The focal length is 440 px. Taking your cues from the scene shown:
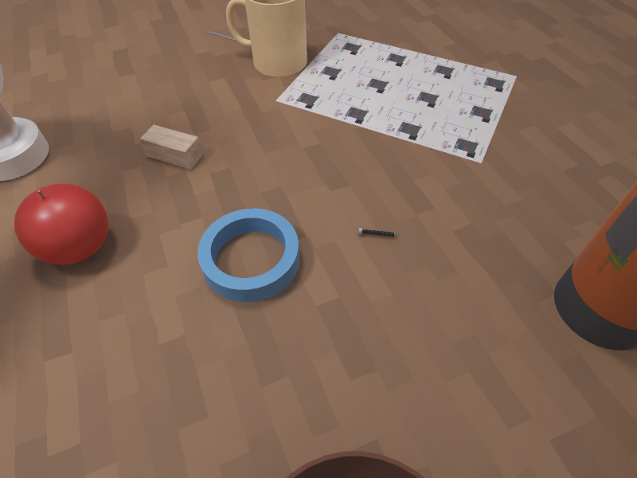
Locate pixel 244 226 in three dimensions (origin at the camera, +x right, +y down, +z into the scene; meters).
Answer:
(-0.080, -0.013, 0.482)

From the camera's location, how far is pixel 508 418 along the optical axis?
0.366 meters

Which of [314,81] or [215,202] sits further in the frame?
[314,81]

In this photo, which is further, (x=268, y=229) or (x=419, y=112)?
(x=419, y=112)

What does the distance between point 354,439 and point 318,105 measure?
1.456ft

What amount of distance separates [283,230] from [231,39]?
44.4 cm

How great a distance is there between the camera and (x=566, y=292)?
410mm

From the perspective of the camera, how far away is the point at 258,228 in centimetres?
48.5

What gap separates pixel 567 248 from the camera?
471mm

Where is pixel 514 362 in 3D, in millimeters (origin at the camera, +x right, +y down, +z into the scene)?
(176, 111, 395)

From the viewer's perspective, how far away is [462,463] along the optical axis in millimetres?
347

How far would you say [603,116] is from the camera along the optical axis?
0.603m

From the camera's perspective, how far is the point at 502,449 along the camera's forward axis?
352 millimetres

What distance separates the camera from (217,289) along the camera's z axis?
433 mm

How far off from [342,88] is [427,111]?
0.128 meters

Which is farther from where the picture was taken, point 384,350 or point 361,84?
point 361,84

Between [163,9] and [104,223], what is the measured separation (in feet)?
1.782
